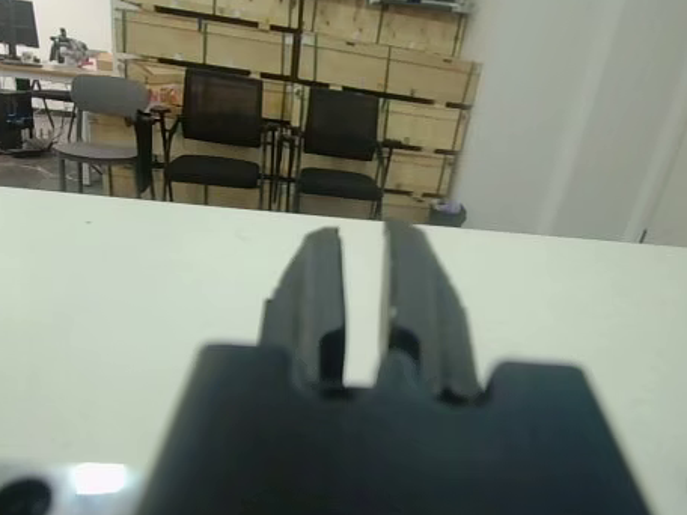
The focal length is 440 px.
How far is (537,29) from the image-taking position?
253.3 centimetres

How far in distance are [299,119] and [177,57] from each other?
0.711 m

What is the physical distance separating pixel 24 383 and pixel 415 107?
266.2 cm

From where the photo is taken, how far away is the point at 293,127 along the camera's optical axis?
2.590 meters

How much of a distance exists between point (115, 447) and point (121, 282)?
213 millimetres

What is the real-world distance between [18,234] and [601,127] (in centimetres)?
282.9

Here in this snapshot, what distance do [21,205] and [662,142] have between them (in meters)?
2.964

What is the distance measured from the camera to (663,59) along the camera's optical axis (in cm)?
236.1

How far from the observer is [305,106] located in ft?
8.450

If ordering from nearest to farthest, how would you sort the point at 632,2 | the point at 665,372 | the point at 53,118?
the point at 665,372 < the point at 632,2 < the point at 53,118

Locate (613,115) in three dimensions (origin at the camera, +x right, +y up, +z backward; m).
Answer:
(1.538, 0.810, -2.490)

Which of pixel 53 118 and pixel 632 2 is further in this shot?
pixel 53 118

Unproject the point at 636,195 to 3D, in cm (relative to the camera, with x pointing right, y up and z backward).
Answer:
(172.4, 36.9, -255.8)

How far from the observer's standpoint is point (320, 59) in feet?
8.340

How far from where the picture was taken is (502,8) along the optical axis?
2.569 m

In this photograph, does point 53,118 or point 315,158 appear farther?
point 53,118

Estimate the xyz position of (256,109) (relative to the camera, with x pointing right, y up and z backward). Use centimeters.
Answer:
(-45.7, 78.5, -240.2)

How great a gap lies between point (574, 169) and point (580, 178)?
6.6cm

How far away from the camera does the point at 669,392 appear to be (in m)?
0.352

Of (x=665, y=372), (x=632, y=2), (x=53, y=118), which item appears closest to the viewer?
(x=665, y=372)

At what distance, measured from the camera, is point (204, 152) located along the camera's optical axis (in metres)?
2.514

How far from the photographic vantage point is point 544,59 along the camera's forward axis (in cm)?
255.1

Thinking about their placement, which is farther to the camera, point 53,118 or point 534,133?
point 53,118
